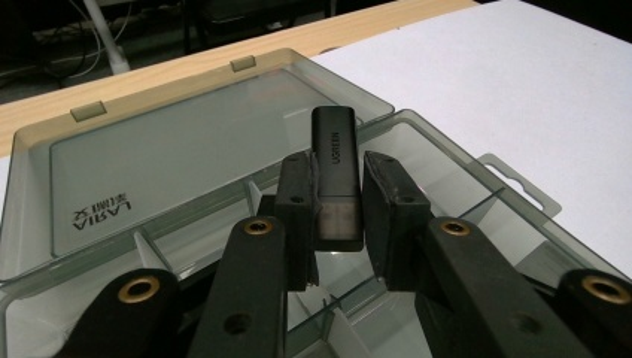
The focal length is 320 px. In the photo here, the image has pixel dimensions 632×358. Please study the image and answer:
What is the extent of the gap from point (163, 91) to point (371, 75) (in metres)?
0.163

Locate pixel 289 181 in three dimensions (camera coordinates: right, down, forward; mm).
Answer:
(-7, 1, 88)

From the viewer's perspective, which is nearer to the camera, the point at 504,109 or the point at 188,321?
the point at 188,321

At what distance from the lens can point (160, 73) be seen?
0.968 ft

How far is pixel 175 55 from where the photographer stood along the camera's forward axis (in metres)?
1.458

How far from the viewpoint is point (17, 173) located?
17.3 centimetres

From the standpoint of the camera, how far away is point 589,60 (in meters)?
0.300

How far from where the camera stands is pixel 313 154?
0.339 feet

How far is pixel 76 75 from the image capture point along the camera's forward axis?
1318 mm

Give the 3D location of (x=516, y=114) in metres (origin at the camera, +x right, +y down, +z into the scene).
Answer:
(0.152, -0.049, 0.244)

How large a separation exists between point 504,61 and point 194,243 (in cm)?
30.1

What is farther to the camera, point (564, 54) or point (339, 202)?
point (564, 54)

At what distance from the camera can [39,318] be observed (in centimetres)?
12.2

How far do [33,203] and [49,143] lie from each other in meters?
0.055

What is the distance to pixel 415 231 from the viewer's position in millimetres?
79

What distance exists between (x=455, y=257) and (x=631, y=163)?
0.788 ft

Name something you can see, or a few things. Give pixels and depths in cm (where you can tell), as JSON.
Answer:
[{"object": "black USB stick", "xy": [337, 175], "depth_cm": 10.1}, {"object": "clear lid", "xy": [185, 149]}]

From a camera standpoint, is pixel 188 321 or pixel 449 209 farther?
pixel 449 209
